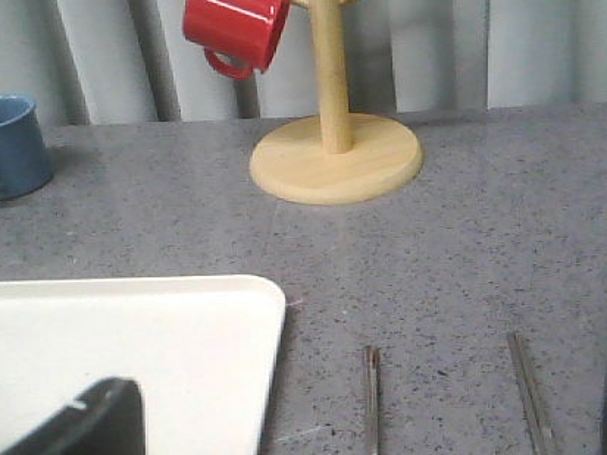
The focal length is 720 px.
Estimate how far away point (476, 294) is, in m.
0.467
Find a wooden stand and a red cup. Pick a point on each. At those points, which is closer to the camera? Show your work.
Wooden stand: at (337, 156), depth: about 61.3 cm
Red cup: at (237, 5), depth: about 52.5 cm
Compare the depths: 52.5 < 61.3
Closer to the camera: red cup
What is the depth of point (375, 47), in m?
0.702
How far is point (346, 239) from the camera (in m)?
0.529
